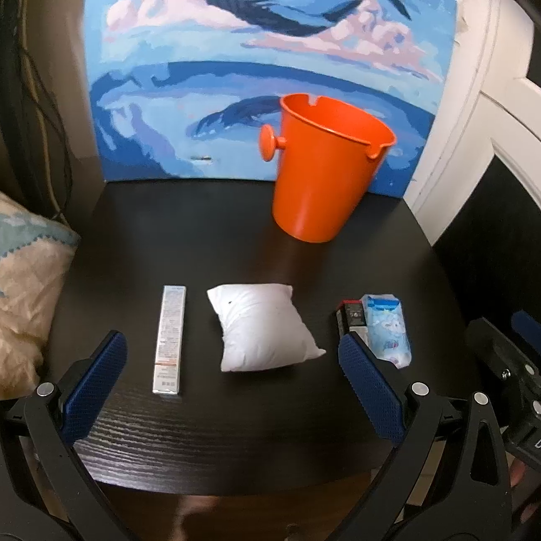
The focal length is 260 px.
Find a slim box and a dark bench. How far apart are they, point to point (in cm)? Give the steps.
Slim box: at (169, 339), depth ≈ 19.5 cm
Dark bench: at (235, 437), depth ≈ 16.9 cm
Difference across the image ≈ 9.2 cm
Depth difference = 19.5 - 16.9 = 2.6 cm
Straight-line distance = sqrt(difference across the image^2 + depth difference^2) = sqrt(9.2^2 + 2.6^2) = 9.6 cm
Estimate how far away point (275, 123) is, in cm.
28.6
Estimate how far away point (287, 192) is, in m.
0.26
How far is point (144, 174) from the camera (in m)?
0.33
